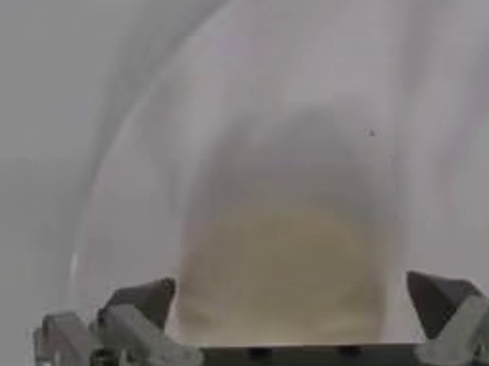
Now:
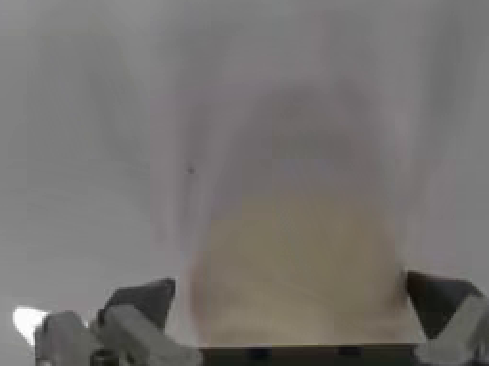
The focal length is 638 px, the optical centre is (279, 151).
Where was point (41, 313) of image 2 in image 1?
out of view
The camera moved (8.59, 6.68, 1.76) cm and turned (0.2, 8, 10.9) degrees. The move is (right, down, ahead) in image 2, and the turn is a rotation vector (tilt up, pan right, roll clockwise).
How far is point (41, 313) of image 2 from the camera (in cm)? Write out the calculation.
Same point in image 1: out of view, so can't triangulate
Estimated depth ~ 23.5 cm
